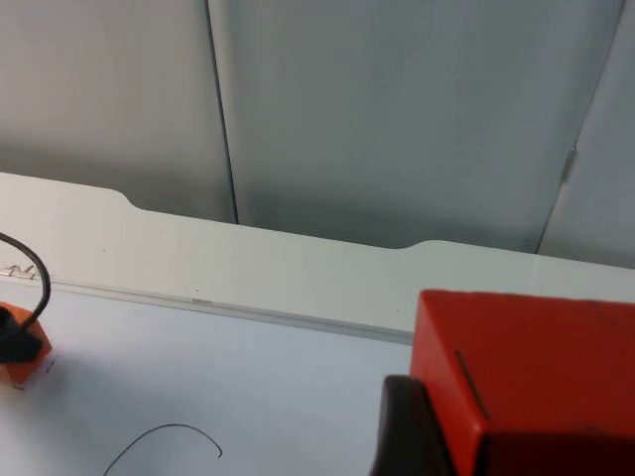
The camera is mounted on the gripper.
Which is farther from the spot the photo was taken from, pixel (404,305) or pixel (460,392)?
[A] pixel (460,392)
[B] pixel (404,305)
B
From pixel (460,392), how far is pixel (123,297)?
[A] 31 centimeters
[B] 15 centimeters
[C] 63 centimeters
C
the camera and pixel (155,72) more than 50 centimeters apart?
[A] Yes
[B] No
A
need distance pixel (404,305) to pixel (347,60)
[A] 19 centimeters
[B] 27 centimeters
B
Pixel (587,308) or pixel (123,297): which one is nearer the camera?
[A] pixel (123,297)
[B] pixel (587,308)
B
